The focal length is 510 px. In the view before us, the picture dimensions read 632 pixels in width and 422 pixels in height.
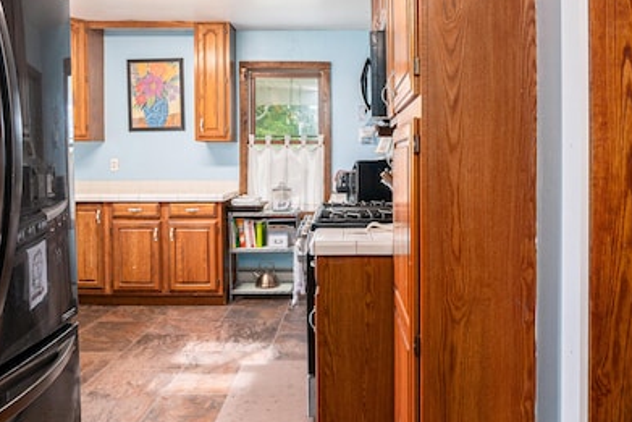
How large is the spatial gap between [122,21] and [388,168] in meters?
2.87

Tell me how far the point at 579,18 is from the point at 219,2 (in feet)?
11.2

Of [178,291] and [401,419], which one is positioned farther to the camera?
[178,291]

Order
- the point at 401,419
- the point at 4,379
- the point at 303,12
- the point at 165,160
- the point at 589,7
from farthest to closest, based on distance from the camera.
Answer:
the point at 165,160 > the point at 303,12 > the point at 401,419 > the point at 4,379 > the point at 589,7

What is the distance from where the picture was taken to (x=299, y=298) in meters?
4.40

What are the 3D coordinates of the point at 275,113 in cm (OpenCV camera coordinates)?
(-35, -91, 476)

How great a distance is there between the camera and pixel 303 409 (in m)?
2.51

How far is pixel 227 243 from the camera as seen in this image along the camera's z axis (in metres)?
4.44

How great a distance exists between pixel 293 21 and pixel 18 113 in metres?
3.56

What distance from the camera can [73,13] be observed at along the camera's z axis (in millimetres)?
4362

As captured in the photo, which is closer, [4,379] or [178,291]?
[4,379]

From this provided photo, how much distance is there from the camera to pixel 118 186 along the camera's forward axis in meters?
4.90

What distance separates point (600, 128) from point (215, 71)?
12.9 ft

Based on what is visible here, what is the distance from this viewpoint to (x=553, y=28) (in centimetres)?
106

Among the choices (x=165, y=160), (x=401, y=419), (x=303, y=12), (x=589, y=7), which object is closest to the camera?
(x=589, y=7)

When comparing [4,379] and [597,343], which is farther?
[4,379]

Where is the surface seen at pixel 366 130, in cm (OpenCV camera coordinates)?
(39, -61, 376)

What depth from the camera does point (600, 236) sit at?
0.94 m

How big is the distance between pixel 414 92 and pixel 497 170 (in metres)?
0.28

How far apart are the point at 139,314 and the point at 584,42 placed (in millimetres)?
3926

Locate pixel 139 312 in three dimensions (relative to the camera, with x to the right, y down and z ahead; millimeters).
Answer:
(-1329, 773, 4250)

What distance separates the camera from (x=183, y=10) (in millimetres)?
4152

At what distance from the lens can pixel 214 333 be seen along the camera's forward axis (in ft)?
12.0
